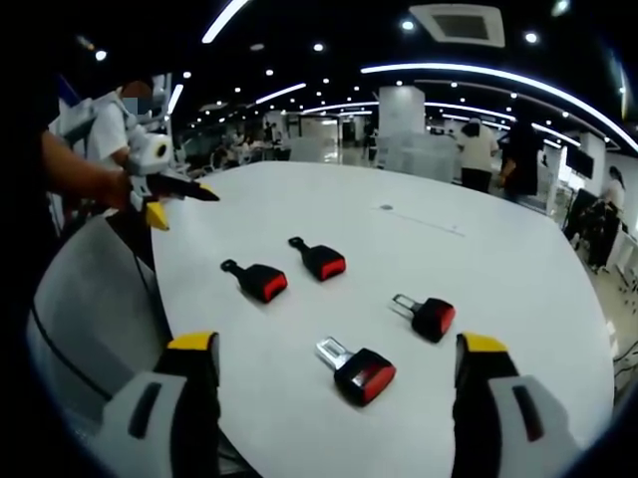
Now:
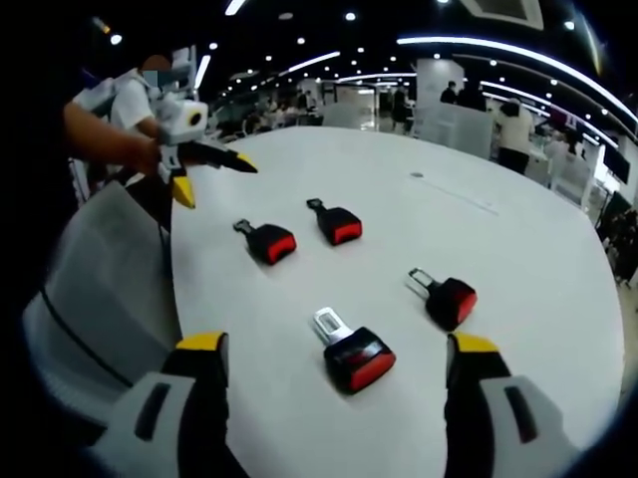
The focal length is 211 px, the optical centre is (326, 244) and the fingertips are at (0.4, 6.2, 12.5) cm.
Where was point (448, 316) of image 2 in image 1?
[432, 330]
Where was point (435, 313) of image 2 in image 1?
[420, 329]
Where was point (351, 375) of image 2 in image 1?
[362, 390]
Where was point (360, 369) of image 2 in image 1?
[369, 383]
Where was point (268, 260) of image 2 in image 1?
[263, 298]
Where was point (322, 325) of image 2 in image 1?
[326, 353]
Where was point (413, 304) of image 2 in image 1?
[400, 324]
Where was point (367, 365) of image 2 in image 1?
[374, 379]
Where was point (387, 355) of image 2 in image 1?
[389, 368]
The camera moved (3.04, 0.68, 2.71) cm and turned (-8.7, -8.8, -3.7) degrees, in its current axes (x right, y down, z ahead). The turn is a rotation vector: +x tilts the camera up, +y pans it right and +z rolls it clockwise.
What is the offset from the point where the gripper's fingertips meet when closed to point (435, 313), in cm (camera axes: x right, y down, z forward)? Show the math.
Same point in image 1: (420, 329)
Lens distortion: significant, but it mostly cancels in the depth
Without the rotation = (420, 329) rotated by (8.7, 8.8, 3.7) degrees = (451, 306)
Shift in x = 451 − 435 = 16 px
Pixels from centre = 451 − 326 = 125 px
Depth = (focal length × move right − pixels from centre × move ahead) ÷ shift = (211 × 3.04 − 125 × 2.71) ÷ 16 = (641.44 − 338.75) ÷ 16 = 302.69 ÷ 16 = 18.9 cm
Right of the camera ≈ 11.2 cm
Down from the camera ≈ 7.1 cm
Offset = (right, down, depth) − fingertips = (11.2, 7.1, 18.9) − (0.4, 6.2, 12.5) = (10.8, 0.9, 6.4) cm
Between the fingers? no
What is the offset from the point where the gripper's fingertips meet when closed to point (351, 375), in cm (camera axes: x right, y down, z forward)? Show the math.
Same point in image 1: (362, 390)
Lens distortion: significant, but it mostly cancels in the depth
Without the rotation = (362, 390) rotated by (8.7, 8.8, 3.7) degrees = (384, 354)
Shift in x = 384 − 351 = 33 px
Pixels from centre = 384 − 326 = 58 px
Depth = (focal length × move right − pixels from centre × move ahead) ÷ shift = (211 × 3.04 − 58 × 2.71) ÷ 33 = (641.44 − 157.18) ÷ 33 = 484.26 ÷ 33 = 14.7 cm
Right of the camera ≈ 2.0 cm
Down from the camera ≈ 10.7 cm
Offset = (right, down, depth) − fingertips = (2.0, 10.7, 14.7) − (0.4, 6.2, 12.5) = (1.6, 4.5, 2.2) cm
Between the fingers? no
